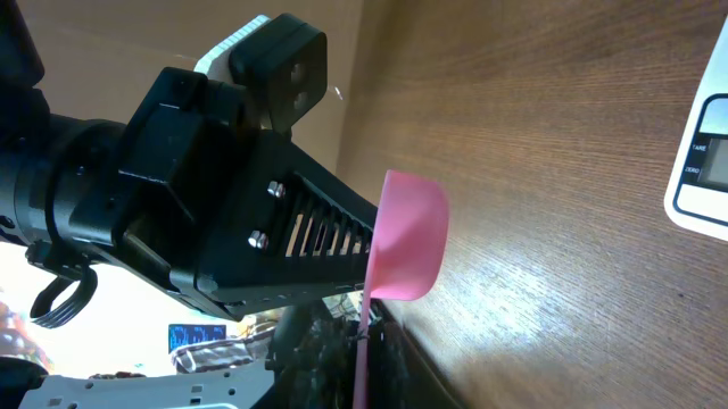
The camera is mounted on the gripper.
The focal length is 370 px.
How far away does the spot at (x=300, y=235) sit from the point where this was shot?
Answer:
About 13.9 cm
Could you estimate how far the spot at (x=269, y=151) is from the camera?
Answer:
About 14.2 cm
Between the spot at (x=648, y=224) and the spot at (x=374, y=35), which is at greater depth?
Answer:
The spot at (x=374, y=35)
